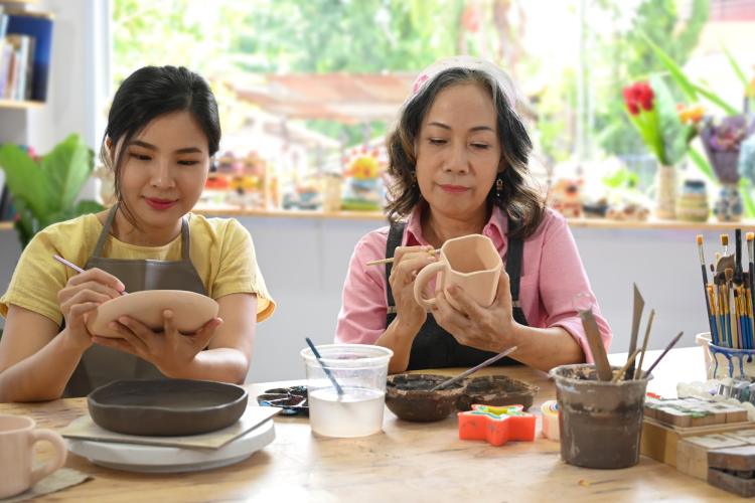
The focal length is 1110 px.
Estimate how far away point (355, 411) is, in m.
1.34
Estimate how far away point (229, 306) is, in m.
1.76
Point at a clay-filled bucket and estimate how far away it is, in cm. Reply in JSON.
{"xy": [598, 417], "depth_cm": 124.2}
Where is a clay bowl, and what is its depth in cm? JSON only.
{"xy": [167, 405], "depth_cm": 134.7}
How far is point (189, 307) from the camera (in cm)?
137.6
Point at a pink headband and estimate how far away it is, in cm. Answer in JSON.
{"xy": [471, 65], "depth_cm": 190.0}
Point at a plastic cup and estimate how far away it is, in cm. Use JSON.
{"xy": [354, 385], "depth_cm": 136.8}
